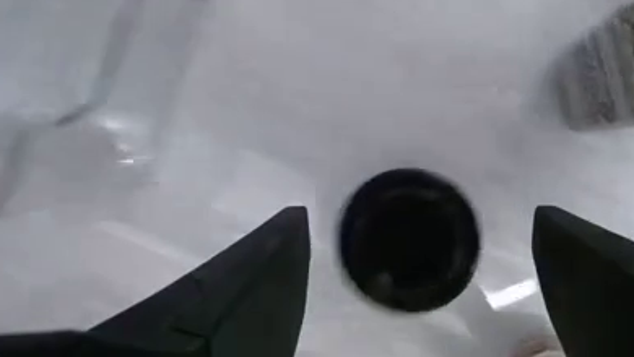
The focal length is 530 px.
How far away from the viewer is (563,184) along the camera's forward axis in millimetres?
249

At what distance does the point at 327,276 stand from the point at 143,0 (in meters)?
0.171

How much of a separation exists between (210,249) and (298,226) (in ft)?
0.618

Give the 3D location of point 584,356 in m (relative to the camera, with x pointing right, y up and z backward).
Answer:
(0.043, -0.029, -0.083)

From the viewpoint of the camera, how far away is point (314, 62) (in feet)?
0.872

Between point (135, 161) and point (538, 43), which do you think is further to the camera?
point (135, 161)

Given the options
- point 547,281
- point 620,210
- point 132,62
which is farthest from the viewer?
point 132,62

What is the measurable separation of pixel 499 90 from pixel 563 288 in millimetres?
181

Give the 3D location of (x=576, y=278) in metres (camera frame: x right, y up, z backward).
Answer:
(0.043, -0.017, -0.084)

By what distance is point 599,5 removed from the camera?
24.2 cm

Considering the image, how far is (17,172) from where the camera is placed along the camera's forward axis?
0.958 feet

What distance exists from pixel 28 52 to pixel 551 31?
27.0 cm

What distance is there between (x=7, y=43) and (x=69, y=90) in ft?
0.140

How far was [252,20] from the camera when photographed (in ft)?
0.885

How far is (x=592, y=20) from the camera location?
24.3cm

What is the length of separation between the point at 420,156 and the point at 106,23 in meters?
0.177

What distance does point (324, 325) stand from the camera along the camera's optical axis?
0.270 metres

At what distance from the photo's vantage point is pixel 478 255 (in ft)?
0.840

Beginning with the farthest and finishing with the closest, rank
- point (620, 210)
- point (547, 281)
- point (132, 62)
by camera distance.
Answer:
point (132, 62), point (620, 210), point (547, 281)

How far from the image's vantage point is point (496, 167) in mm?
254

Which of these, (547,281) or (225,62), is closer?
(547,281)

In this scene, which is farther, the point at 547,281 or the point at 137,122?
the point at 137,122

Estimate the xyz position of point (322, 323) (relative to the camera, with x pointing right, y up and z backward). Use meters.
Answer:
(0.004, -0.072, -0.270)
